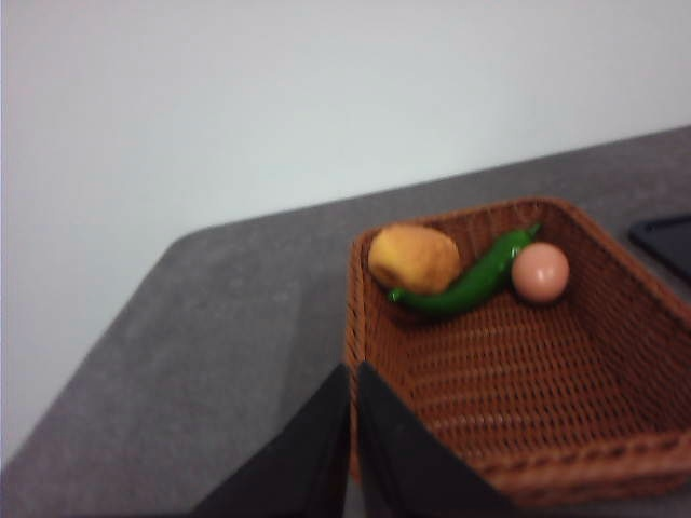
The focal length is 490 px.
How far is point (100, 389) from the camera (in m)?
0.436
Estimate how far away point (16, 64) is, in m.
0.652
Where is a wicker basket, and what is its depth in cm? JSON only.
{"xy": [563, 399], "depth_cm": 30.6}
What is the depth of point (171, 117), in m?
0.694
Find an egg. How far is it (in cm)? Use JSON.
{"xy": [541, 264], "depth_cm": 37.9}
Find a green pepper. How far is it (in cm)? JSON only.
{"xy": [488, 275], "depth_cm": 40.7}
